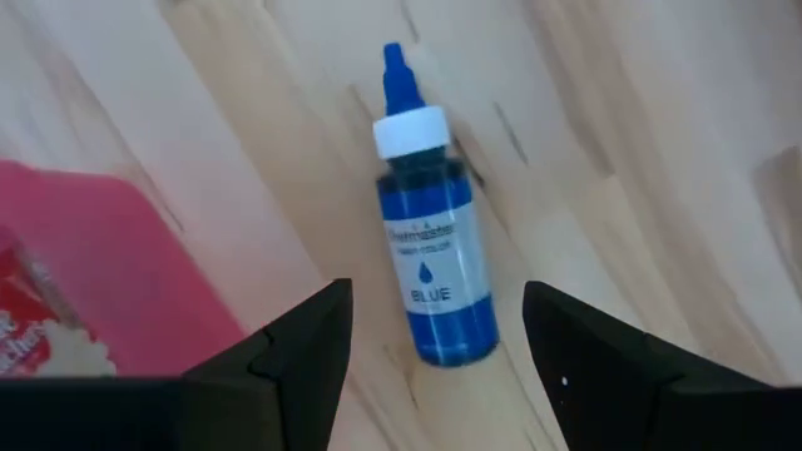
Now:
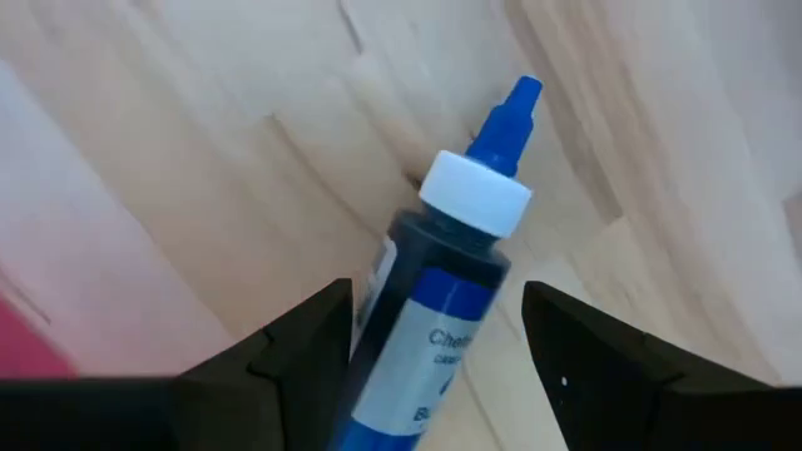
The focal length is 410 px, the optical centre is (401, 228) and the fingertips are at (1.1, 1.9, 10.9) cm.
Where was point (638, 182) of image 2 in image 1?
[627, 146]
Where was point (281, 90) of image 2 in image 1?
[359, 68]
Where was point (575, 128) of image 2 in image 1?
[579, 105]
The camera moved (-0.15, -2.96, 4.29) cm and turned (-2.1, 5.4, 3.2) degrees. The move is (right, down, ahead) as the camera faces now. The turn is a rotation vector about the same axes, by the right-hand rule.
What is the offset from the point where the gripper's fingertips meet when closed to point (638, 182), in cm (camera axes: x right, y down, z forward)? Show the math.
Same point in image 1: (627, 146)
Lens distortion: small
Corrected for the turn = (627, 146) rotated by (2.1, -5.4, -3.2) degrees = (576, 123)
Parallax in x = 576 - 638 = -62 px
Pixels from centre = 576 - 401 = 175 px
Depth = (focal length * move right - pixels from centre * move ahead) / parallax = (410 * (-0.15) - 175 * 4.29) / (-62) = (-61.5 - 750.75) / (-62) = -812.25 / (-62) = 13.1 cm
Right of the camera = (x - centre x) * depth / focal length = (638 - 401) * 13.1 / 410 = 7.6 cm
Down from the camera = (y - centre y) * depth / focal length = (182 - 228) * 13.1 / 410 = -1.5 cm
From the fingertips = (right, down, depth) - fingertips = (7.6, -1.5, 13.1) - (1.1, 1.9, 10.9) = (6.5, -3.4, 2.2) cm
Between the fingers? no
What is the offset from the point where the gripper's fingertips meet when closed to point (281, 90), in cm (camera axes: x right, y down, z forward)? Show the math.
Same point in image 1: (359, 68)
Lens distortion: small
Corrected for the turn = (359, 68) rotated by (2.1, -5.4, -3.2) degrees = (309, 52)
Parallax in y = 52 - 90 = -38 px
Pixels from centre = 52 - 228 = -176 px
Depth = (focal length * move down - pixels from centre * move ahead) / parallax = (410 * (-2.96) - (-176) * 4.29) / (-38) = (-1213.6 - (-755.04)) / (-38) = -458.56 / (-38) = 12.1 cm
Right of the camera = (x - centre x) * depth / focal length = (281 - 401) * 12.1 / 410 = -3.5 cm
Down from the camera = (y - centre y) * depth / focal length = (90 - 228) * 12.1 / 410 = -4.1 cm
From the fingertips = (right, down, depth) - fingertips = (-3.5, -4.1, 12.1) - (1.1, 1.9, 10.9) = (-4.6, -6.0, 1.2) cm
Between the fingers? no
